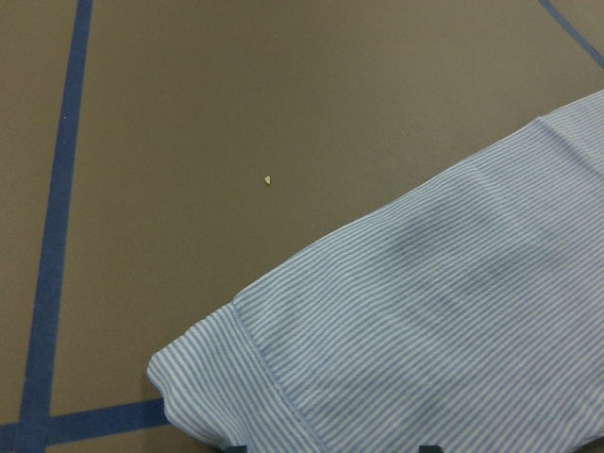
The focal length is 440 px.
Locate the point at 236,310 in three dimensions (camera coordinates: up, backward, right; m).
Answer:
(-0.035, -0.187, -0.028)

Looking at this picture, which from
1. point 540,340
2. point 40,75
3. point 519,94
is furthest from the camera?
point 519,94

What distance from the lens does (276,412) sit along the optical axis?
164mm

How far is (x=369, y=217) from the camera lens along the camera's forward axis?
9.16 inches

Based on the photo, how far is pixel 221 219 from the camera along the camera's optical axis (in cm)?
21.9

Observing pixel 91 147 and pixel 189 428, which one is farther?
pixel 91 147

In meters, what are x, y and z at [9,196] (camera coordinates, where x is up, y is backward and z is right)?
(0.016, -0.210, -0.140)

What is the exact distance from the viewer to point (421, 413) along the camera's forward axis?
0.172 metres

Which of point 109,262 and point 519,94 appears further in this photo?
point 519,94

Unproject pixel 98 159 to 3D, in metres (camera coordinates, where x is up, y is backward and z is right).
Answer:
(0.037, -0.230, -0.107)

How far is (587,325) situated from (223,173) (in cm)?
19.8

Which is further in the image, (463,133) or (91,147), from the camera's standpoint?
(463,133)

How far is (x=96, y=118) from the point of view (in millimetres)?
246

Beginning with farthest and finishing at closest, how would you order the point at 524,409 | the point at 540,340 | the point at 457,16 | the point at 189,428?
the point at 457,16 > the point at 540,340 > the point at 524,409 > the point at 189,428

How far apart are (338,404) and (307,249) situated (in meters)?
0.075

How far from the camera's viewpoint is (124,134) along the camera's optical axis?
9.55 inches

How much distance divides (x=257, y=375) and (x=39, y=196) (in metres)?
0.138

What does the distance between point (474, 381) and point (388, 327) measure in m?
0.041

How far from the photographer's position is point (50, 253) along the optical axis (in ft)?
0.644

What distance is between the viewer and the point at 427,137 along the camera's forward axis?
0.908 feet

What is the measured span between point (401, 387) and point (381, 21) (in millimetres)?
288

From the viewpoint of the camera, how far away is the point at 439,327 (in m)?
0.199

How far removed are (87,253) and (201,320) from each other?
6.4 cm
